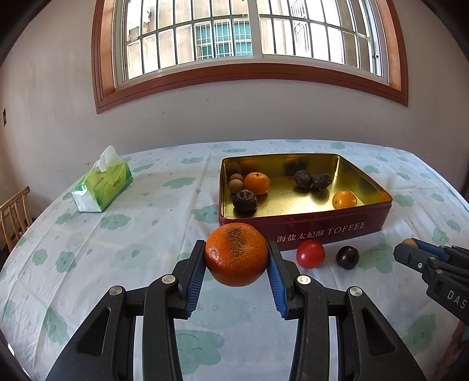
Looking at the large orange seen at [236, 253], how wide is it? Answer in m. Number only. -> 0.038
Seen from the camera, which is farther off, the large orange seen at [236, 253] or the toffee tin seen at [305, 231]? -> toffee tin
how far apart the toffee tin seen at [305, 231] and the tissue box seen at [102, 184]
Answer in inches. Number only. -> 14.3
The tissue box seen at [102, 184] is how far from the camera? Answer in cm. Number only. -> 29.0
